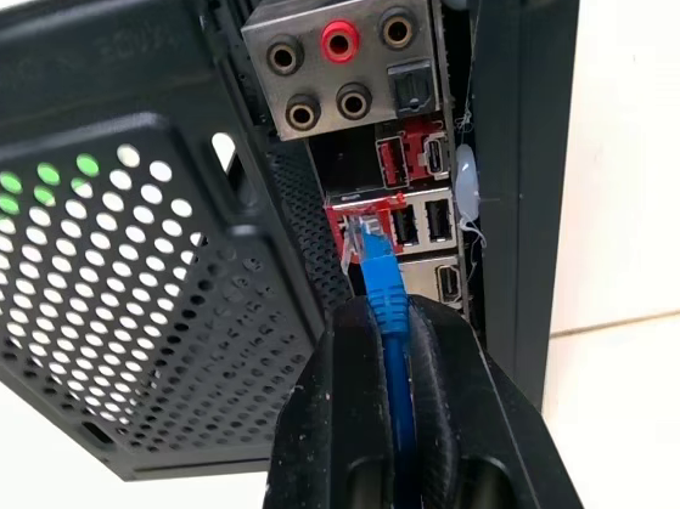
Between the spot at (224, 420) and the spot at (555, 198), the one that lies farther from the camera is the spot at (224, 420).
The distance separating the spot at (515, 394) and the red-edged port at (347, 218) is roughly 6.7 cm.
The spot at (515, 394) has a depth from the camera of 6.5 cm.
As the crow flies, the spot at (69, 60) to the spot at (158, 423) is 13.6 cm.
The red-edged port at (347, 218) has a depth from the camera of 12.2 cm.
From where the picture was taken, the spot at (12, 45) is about 8.9 cm away.
